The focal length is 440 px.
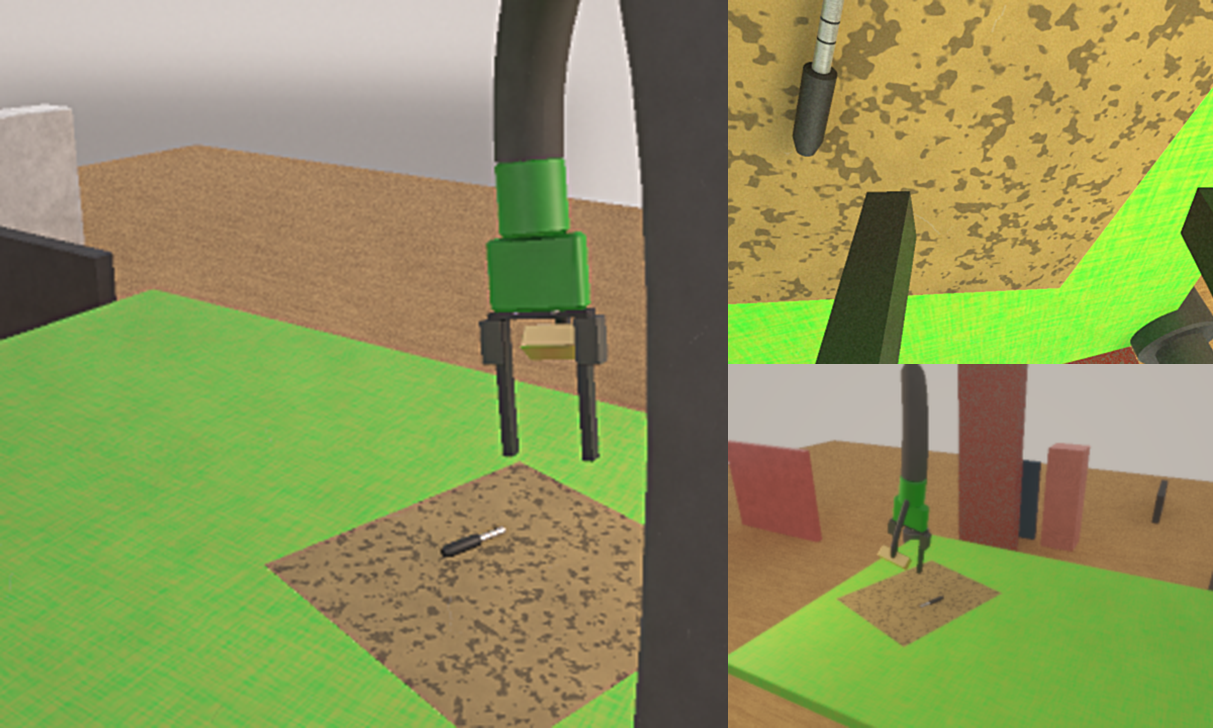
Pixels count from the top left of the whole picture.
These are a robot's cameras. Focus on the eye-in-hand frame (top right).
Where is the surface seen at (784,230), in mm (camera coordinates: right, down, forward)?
(-93, 25, 226)

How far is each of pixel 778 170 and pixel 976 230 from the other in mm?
115

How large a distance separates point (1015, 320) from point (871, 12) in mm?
281

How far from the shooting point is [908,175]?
0.218 m

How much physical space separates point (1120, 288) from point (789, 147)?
0.949ft

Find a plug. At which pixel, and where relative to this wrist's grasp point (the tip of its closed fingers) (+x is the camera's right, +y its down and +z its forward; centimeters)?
[818, 84], offset (-7.2, -4.1, 6.0)

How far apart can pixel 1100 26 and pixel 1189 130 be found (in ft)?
0.323

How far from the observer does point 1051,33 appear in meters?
0.179

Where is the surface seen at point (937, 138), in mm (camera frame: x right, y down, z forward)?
(-15, -20, 205)

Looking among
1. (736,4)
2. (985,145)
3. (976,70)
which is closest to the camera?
(736,4)

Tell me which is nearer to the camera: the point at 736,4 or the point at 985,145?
the point at 736,4

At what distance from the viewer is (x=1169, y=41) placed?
19.5cm

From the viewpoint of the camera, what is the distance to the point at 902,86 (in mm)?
181

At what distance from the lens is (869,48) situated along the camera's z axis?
16.7 cm

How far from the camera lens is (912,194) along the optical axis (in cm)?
22.8

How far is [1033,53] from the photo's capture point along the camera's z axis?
0.604 feet

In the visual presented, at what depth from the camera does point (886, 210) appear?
3.52 inches
